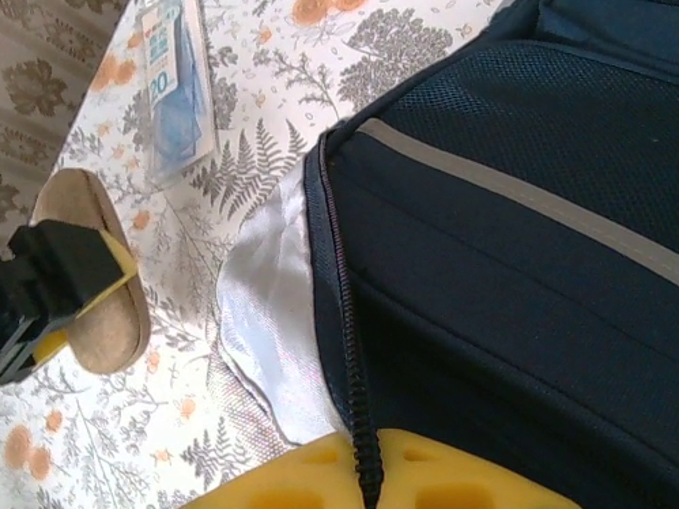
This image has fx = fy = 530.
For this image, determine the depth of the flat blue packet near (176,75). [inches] about 21.0 in
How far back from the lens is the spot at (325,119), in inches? about 16.8 in
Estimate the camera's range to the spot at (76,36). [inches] about 25.9 in
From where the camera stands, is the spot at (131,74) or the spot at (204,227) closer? the spot at (204,227)
